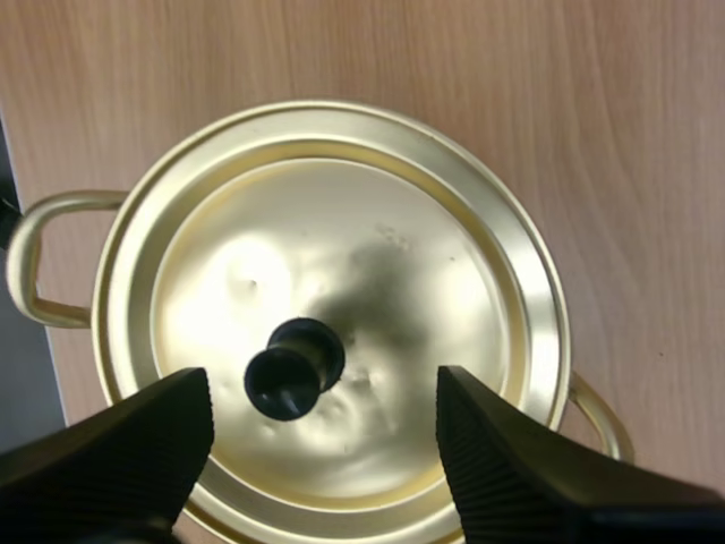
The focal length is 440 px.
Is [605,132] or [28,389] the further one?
[28,389]

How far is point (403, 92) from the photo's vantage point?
20.8 cm

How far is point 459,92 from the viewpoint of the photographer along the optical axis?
0.204 meters

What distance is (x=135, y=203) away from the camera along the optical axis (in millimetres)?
148

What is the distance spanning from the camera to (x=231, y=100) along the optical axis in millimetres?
222

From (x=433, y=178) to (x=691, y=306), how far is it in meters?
0.150

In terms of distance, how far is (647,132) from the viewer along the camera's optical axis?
0.194 m

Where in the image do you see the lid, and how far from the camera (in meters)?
(340, 261), 0.151 meters

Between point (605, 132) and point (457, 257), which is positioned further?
point (605, 132)

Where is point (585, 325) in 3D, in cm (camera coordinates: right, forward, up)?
(10.3, 21.1, -2.6)

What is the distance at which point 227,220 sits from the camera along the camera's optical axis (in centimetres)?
15.2

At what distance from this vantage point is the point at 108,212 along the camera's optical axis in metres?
0.243

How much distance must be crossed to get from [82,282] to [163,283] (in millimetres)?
134

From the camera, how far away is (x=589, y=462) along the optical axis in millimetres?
65

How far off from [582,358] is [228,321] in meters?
0.166

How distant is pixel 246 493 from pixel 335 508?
35 millimetres

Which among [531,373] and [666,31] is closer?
[531,373]

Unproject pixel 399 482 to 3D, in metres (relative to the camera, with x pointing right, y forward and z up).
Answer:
(0.011, 0.163, -0.078)
